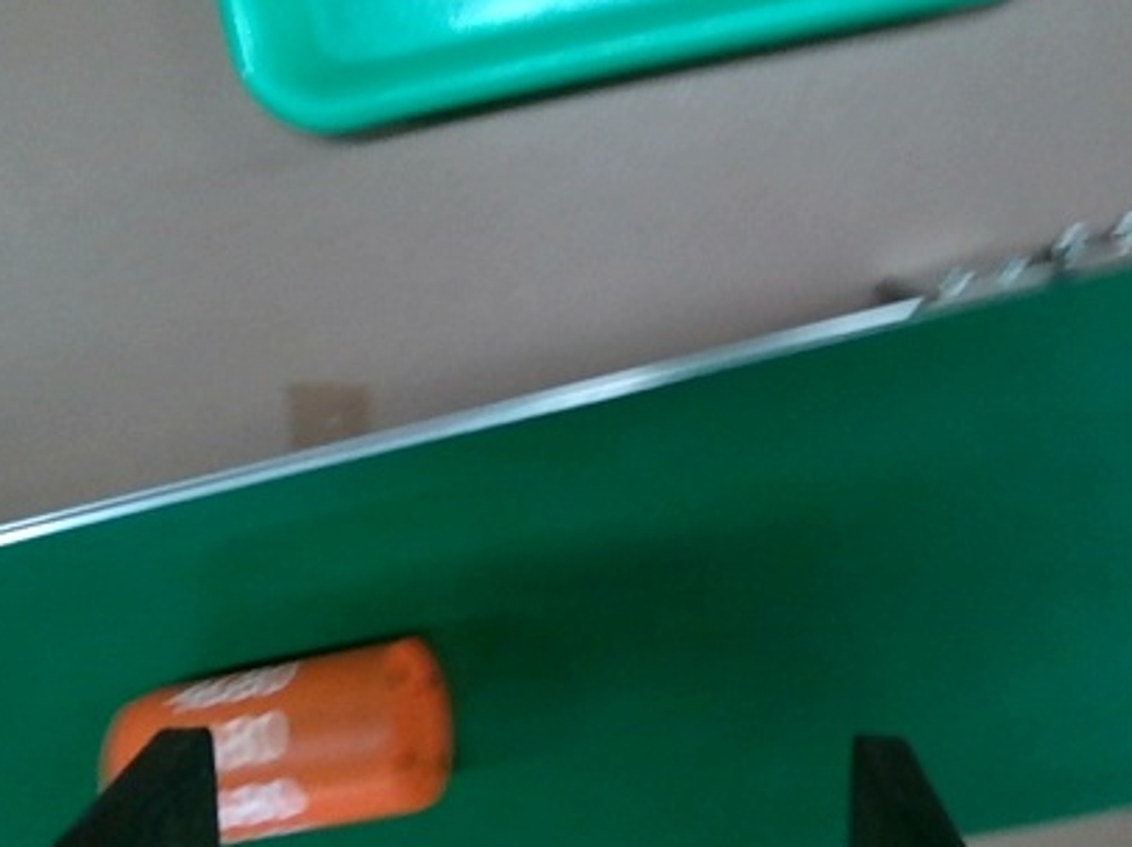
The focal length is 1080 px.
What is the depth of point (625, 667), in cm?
30.2
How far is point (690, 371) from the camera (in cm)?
28.7
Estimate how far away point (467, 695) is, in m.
0.307
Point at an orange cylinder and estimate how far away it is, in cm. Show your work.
Location: (324, 742)
Edge pixels: (260, 667), (293, 831)
Size in the image = √((293 − 260)² + (831 − 667)²) = 167 px
True size ≈ 4.3 cm
Depth = focal length × true size ÷ size in the image = 1080 × 4.3 ÷ 167 = 27.8 cm
